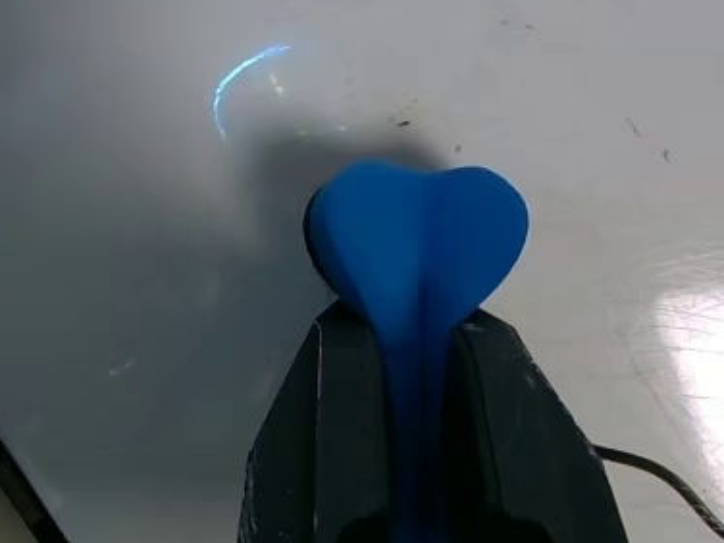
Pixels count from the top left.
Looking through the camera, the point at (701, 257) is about 13.3 cm away.
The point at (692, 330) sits 13.5 cm from the camera.
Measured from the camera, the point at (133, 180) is 13.7 cm away.
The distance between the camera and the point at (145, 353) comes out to 14.1 cm.
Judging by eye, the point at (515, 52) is 13.1 cm from the camera.
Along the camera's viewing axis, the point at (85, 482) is 14.2 cm out.
